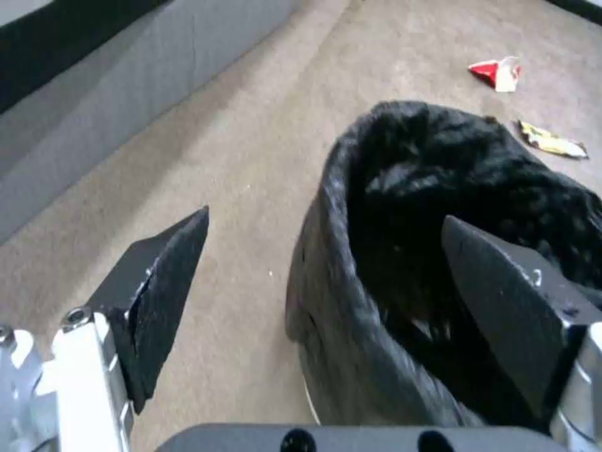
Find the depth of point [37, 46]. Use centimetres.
It's about 31.9 centimetres away.
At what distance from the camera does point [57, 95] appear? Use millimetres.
Point [57, 95] sits about 406 millimetres away.
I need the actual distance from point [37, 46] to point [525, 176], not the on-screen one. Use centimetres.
51.6 centimetres or so.
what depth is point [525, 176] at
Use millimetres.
Roughly 312 millimetres.
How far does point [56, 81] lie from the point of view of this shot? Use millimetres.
396 millimetres or so.
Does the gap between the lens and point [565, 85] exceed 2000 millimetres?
No.
